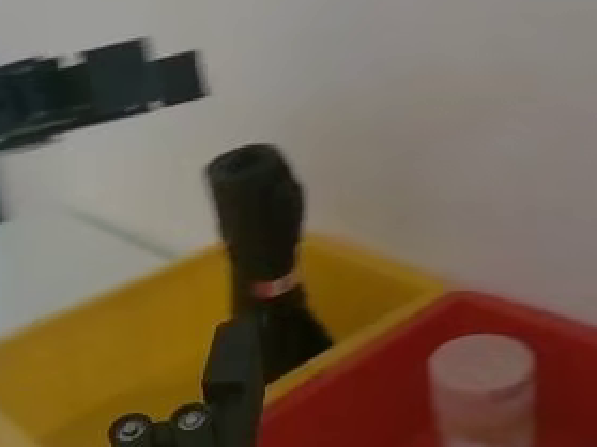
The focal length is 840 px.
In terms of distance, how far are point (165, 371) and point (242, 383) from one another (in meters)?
0.425

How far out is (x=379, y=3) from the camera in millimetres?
490

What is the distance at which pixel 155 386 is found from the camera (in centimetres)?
56.8

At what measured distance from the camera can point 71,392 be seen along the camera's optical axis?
54.1 centimetres

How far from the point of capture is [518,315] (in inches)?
18.29

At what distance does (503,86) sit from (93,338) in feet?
0.963

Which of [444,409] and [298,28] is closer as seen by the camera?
[444,409]

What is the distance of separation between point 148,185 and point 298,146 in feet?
0.722

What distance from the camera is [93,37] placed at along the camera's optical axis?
75.5 centimetres

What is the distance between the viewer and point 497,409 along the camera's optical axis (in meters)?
0.384

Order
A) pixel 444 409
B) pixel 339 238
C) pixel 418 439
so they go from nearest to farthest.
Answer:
pixel 444 409, pixel 418 439, pixel 339 238

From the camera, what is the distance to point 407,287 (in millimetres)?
517

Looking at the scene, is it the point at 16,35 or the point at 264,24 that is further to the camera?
the point at 16,35

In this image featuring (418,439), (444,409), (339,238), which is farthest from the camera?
(339,238)

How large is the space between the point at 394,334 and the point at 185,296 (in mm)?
173

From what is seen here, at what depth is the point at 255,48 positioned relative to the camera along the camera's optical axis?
59.0 centimetres

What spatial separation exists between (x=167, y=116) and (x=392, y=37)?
0.885 ft

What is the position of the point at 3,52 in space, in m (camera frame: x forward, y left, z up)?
(0.907, 0.305, 0.180)

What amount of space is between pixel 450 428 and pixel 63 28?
0.561m

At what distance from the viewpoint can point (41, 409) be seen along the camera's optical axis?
0.531 metres

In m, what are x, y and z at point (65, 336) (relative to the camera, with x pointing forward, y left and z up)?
(0.532, 0.138, -0.067)

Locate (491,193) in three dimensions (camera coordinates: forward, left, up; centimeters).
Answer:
(47.8, -11.1, 1.7)

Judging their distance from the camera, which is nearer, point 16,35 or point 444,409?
point 444,409
